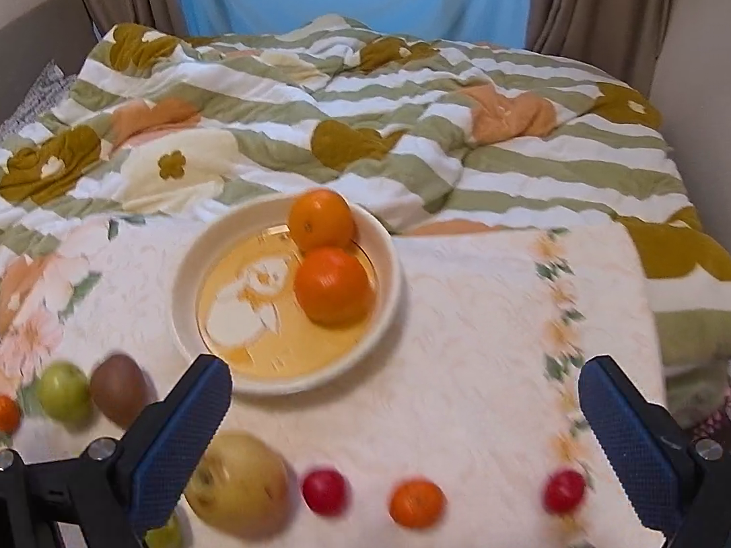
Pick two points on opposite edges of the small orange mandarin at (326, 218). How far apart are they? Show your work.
Actual size ≈ 5.7 cm
Edge pixels: (287, 223), (352, 215)
Size in pixels = √((352 − 287)² + (223 − 215)²) = 65 px
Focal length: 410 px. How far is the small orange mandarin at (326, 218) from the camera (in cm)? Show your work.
Depth = focal length × actual size ÷ size in pixels = 410 × 5.7 ÷ 65 = 36.0 cm
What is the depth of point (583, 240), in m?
0.39
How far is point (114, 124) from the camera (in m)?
0.81
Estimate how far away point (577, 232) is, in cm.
39.5
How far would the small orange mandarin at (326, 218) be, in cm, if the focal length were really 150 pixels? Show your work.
Depth = focal length × actual size ÷ size in pixels = 150 × 5.7 ÷ 65 = 13.2 cm
